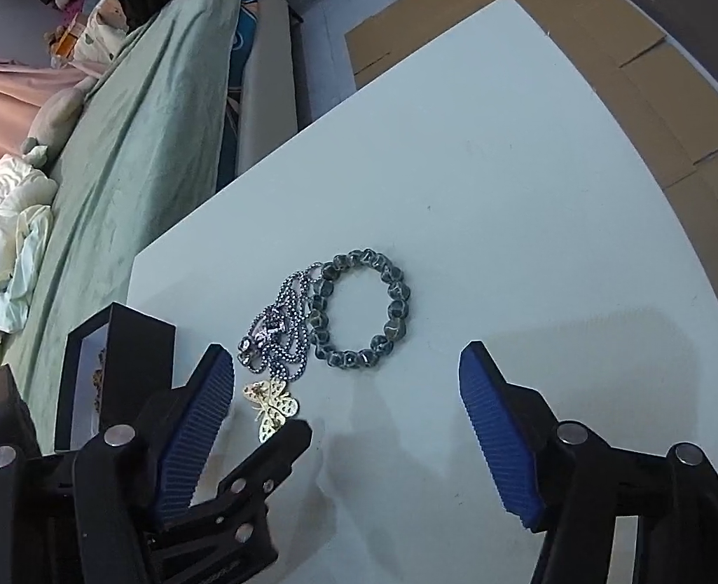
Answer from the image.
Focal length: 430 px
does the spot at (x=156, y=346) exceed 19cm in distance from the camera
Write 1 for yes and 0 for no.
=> 1
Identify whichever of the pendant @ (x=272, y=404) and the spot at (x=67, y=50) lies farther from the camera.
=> The spot at (x=67, y=50)
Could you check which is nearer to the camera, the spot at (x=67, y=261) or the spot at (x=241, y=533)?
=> The spot at (x=241, y=533)
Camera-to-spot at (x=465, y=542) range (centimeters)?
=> Roughly 14.9cm
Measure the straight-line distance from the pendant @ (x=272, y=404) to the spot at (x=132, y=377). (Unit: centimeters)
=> Roughly 12.2cm
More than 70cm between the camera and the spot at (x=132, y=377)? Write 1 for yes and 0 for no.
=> 0
